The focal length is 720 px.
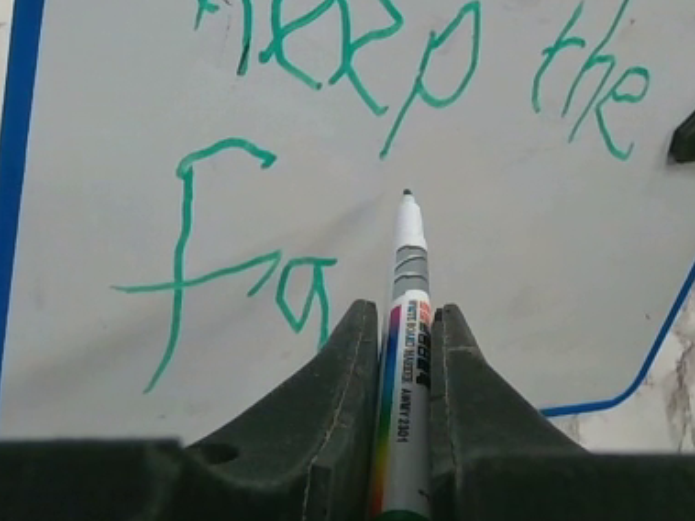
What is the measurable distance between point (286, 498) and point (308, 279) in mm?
186

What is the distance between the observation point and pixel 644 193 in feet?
0.959

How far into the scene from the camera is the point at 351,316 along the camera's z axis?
138 mm

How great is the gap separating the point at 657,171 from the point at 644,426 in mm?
206

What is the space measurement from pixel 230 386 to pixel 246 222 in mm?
64

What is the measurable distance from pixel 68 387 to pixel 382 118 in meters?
0.125

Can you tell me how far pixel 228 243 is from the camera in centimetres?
22.4

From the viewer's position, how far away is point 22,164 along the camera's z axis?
0.618 feet

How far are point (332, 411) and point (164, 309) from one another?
144mm

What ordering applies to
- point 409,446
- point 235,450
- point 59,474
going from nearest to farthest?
point 59,474 < point 235,450 < point 409,446

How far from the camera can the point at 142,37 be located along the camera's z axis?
0.602 ft

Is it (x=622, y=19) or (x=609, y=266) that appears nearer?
(x=622, y=19)

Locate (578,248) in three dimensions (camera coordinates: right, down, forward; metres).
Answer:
(0.097, -0.005, 0.293)

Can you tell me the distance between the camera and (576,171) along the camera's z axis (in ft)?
0.882

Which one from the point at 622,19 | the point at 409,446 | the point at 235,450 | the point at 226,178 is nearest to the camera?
the point at 235,450

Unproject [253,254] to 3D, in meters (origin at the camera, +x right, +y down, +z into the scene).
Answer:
(-0.029, -0.002, 0.230)

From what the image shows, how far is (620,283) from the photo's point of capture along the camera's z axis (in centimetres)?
31.8

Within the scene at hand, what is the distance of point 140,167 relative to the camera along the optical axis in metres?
0.201

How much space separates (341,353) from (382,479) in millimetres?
23

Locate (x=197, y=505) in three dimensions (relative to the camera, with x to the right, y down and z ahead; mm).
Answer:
(-9, 15, 45)

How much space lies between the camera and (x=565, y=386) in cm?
34.1

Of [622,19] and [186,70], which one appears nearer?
[186,70]

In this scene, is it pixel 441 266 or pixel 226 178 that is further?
pixel 441 266
